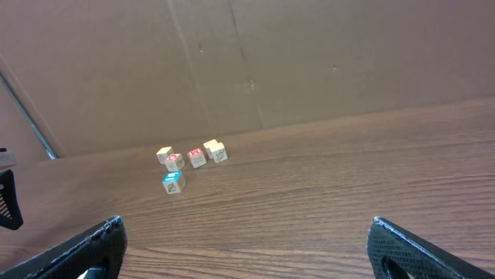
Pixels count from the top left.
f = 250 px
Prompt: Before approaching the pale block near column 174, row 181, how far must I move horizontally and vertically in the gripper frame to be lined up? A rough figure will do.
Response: The gripper should go 14 cm to the left and 20 cm down.

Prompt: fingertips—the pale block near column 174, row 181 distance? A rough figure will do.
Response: Around 40 cm to the pale block near column 174, row 181.

